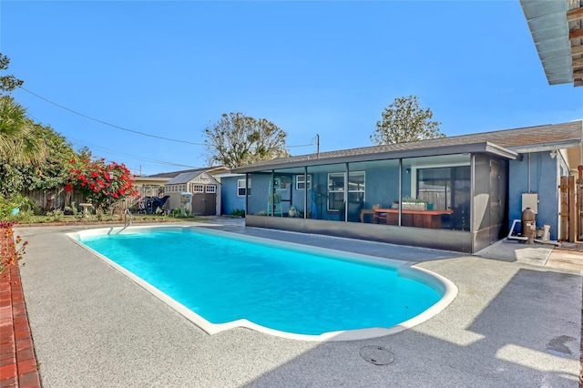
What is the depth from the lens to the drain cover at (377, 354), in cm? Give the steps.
Opposite edges: (359, 353), (394, 358)
Real span across the line of sight ≈ 28.4 cm
Span in the image = √((394 - 359)² + (358 - 353)²) = 35 px
Focal length ≈ 310 px
Depth = focal length · real span / span in the image = 310 · 28.4 / 35 = 251.5 cm
